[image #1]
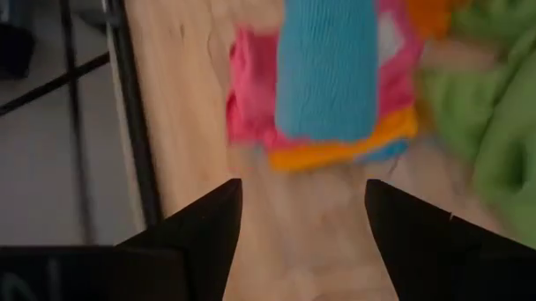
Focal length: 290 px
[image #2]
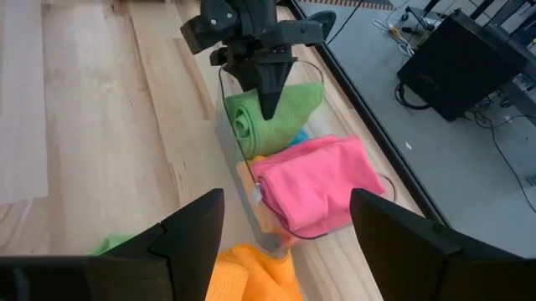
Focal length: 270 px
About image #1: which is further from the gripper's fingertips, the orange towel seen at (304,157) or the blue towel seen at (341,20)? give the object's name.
orange towel
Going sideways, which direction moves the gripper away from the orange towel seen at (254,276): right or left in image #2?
right
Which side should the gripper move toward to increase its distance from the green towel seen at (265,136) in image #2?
right
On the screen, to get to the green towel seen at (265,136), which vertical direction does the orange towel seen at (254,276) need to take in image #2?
up
